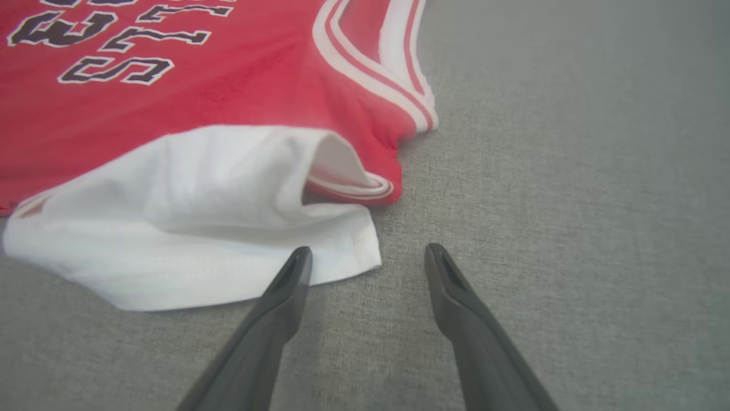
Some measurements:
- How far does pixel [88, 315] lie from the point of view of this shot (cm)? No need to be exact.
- Its depth is about 11 cm.
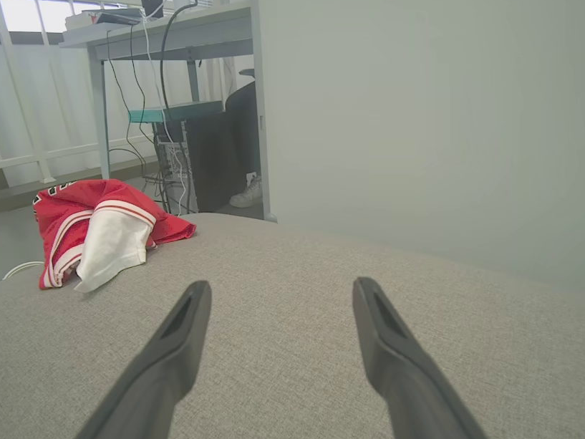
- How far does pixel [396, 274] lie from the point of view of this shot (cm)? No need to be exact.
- Its depth is about 41 cm.
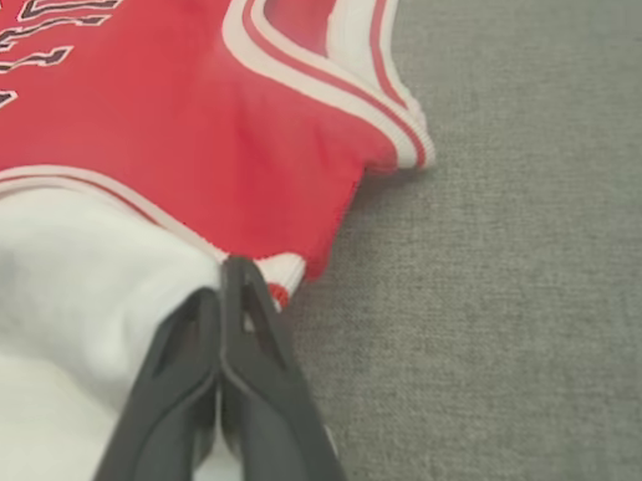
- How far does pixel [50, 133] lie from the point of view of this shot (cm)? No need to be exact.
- Its depth is about 20 cm.
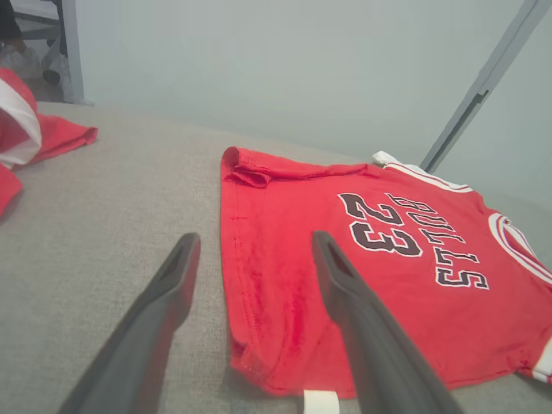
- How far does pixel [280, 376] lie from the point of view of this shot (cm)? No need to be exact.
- Its depth is about 17 cm.
